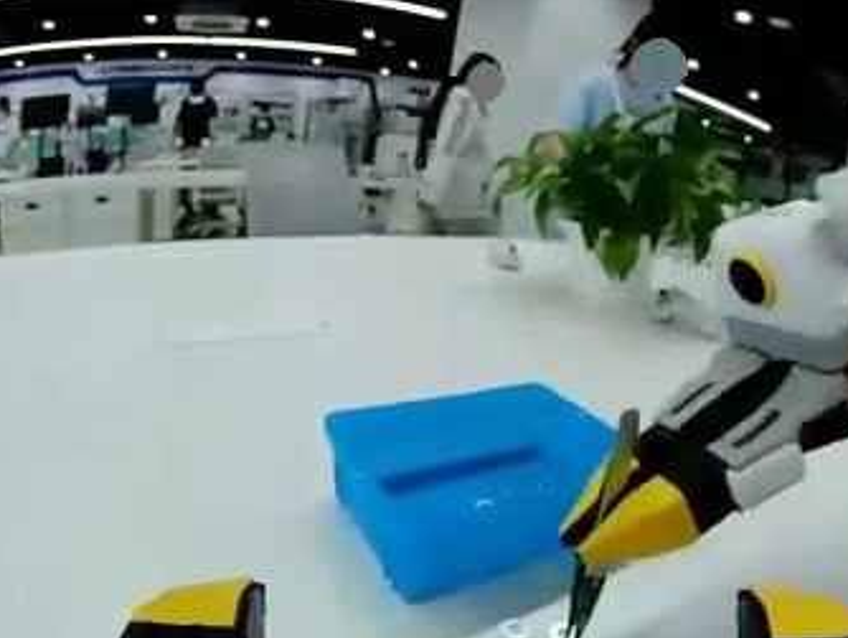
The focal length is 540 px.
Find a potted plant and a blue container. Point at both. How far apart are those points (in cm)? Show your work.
Potted plant: at (638, 189), depth ≈ 72.1 cm
Blue container: at (458, 484), depth ≈ 34.8 cm
Difference across the image ≈ 37.1 cm
Depth difference = 72.1 − 34.8 = 37.3 cm
Distance = √(difference across the image² + depth difference²) = √(37.1² + 37.3²) = 52.6 cm
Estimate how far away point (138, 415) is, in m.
0.353
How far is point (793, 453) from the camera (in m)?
0.186
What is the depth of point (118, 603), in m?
0.189
